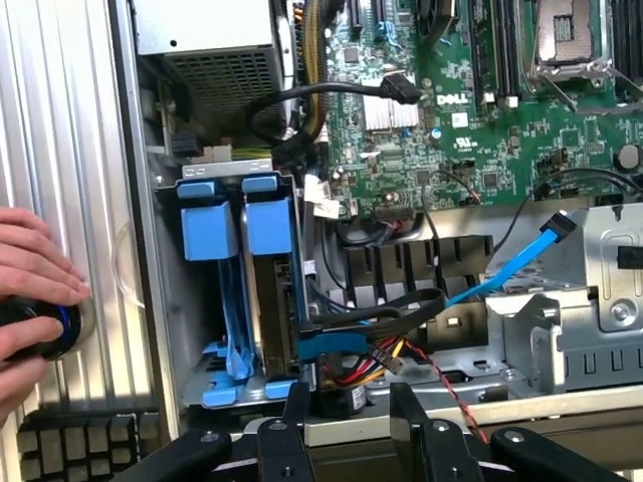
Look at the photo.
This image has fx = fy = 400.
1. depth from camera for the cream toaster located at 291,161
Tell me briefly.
The camera can't see the cream toaster from here.
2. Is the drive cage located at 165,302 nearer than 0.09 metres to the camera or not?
No.
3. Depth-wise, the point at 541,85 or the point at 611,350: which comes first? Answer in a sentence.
Between the point at 541,85 and the point at 611,350, the lens is nearest to the point at 611,350.
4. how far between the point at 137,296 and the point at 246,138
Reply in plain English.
Straight-line distance, the point at 137,296 to the point at 246,138: 0.174 metres.
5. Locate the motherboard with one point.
473,110
